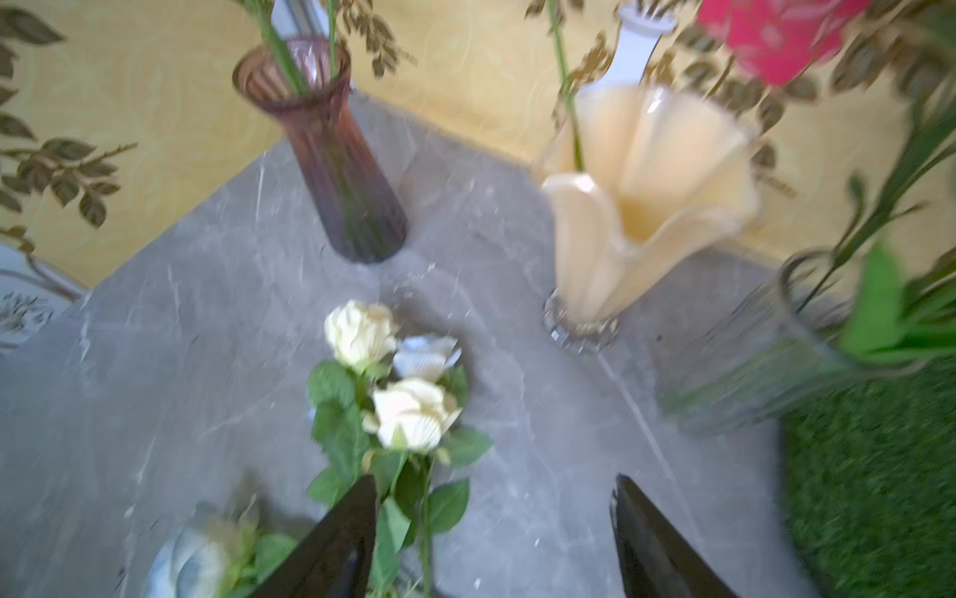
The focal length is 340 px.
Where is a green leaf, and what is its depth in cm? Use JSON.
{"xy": [449, 497], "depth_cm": 32.2}
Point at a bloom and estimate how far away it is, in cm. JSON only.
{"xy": [426, 356], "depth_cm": 32.8}
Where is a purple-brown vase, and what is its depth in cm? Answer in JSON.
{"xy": [353, 196], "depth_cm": 36.6}
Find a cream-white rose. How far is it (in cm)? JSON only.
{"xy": [360, 327], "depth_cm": 31.7}
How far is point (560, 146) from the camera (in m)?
0.215
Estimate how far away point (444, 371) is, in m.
0.335
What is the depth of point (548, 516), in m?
0.315
